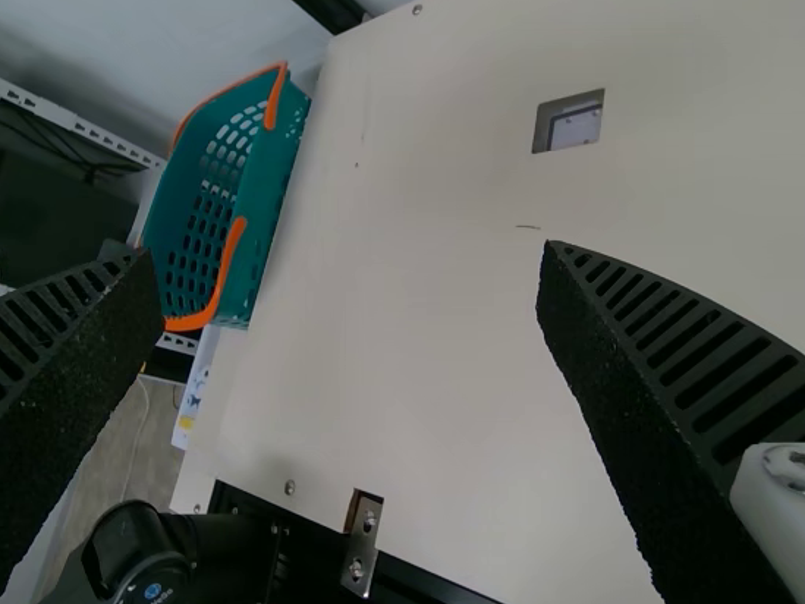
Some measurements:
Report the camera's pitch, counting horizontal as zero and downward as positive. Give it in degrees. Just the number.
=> 46
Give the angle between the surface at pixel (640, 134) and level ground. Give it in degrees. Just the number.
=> 0
